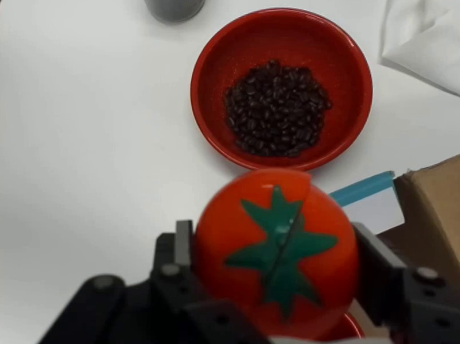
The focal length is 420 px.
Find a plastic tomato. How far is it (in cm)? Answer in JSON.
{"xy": [276, 256], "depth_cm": 14.0}
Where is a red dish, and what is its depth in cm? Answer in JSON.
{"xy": [286, 34], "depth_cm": 42.1}
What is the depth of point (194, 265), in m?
0.15
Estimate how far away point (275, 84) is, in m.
0.43
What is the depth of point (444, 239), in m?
0.25
